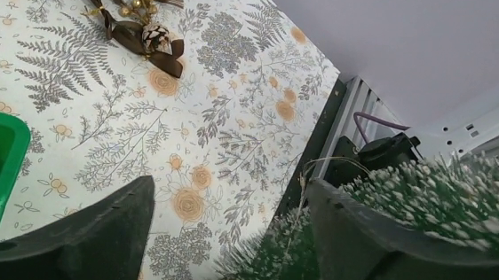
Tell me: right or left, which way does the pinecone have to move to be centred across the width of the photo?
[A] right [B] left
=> A
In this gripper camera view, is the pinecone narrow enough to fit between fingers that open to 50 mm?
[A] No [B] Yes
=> B
